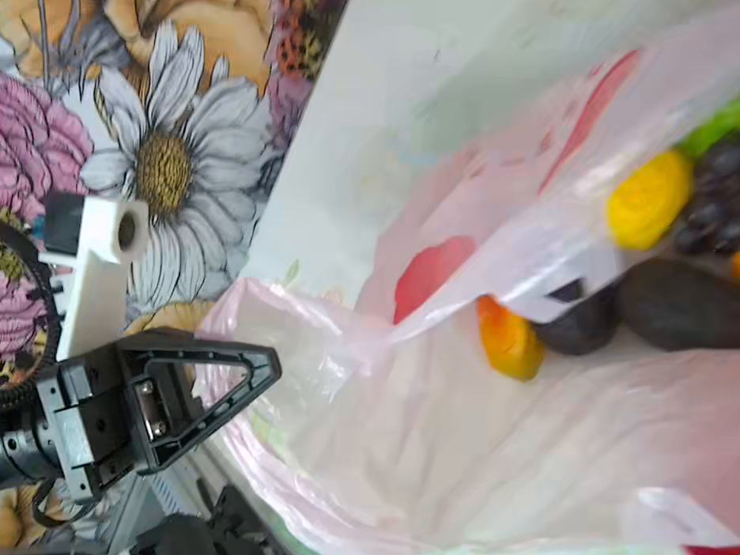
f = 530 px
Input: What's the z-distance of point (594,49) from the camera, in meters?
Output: Estimated at 0.487 m.
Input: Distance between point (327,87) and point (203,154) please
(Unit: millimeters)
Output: About 183 mm apart.
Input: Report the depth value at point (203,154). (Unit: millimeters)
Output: Around 695 mm.
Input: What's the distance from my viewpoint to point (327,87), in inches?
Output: The camera is 27.2 in from point (327,87).
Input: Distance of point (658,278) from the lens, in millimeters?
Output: About 373 mm.
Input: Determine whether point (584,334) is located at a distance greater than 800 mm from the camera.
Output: no
